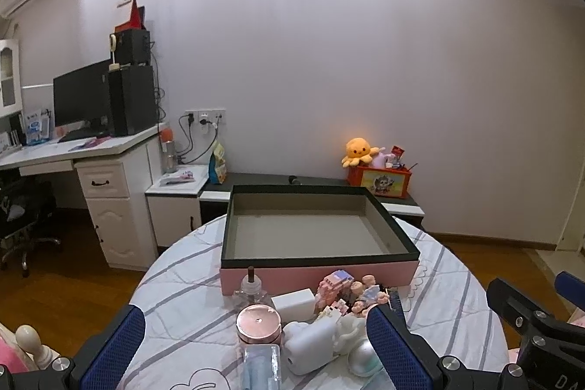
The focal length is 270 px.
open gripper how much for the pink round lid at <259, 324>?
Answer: The pink round lid at <259, 324> has a width of 0.045 meters.
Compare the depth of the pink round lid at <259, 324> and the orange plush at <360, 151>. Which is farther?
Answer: Of the pink round lid at <259, 324> and the orange plush at <360, 151>, the one sitting further away is the orange plush.
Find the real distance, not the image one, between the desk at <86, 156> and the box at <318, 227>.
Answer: The estimated distance from the box at <318, 227> to the desk at <86, 156> is 1.132 meters.
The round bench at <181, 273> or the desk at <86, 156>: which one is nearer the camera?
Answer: For the round bench at <181, 273> versus the desk at <86, 156>, closer to the camera is the round bench.
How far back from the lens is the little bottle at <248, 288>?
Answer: Seen from the camera, the little bottle at <248, 288> lies at a depth of 0.298 meters.
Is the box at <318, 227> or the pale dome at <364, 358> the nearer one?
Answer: Between the box at <318, 227> and the pale dome at <364, 358>, the one more in the foreground is the pale dome.
